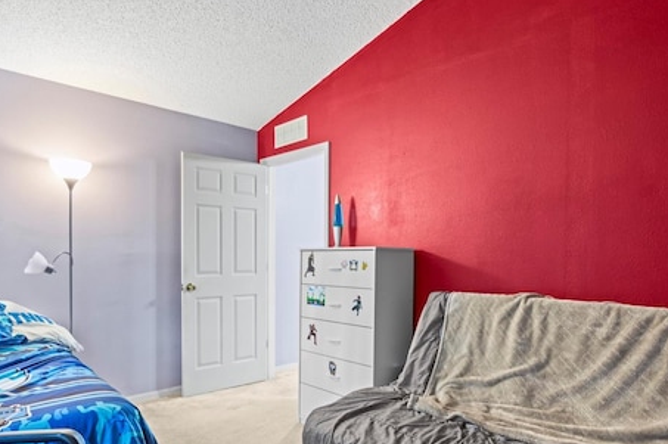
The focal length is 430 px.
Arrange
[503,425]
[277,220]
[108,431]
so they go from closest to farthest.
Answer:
[108,431], [503,425], [277,220]

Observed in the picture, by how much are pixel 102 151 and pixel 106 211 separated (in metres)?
0.45

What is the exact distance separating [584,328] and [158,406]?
113 inches

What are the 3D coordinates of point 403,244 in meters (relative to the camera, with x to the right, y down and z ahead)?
(0.44, 0.15, 2.82)

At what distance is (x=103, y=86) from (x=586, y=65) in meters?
3.02

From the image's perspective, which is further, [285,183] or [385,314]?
[285,183]

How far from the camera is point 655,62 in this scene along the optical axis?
196 centimetres

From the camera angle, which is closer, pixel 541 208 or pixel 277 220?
pixel 541 208

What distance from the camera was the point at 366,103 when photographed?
3111 mm

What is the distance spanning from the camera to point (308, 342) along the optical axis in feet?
9.36

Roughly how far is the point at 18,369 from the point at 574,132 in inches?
110

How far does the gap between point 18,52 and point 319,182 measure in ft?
9.14

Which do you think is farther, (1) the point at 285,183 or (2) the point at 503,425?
(1) the point at 285,183

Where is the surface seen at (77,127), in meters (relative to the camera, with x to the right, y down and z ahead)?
(-1.84, -0.67, 3.12)

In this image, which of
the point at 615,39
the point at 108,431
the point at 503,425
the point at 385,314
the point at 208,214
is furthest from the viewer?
the point at 208,214

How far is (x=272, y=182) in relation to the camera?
158 inches

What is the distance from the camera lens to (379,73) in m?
3.04

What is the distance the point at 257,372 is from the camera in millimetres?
3802

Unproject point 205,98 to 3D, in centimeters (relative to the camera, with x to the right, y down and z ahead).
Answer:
(-101, -96, 345)

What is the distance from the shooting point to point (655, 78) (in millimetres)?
1950

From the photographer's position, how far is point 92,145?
10.4 feet

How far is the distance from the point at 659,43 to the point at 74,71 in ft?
10.8

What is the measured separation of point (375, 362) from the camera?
244cm
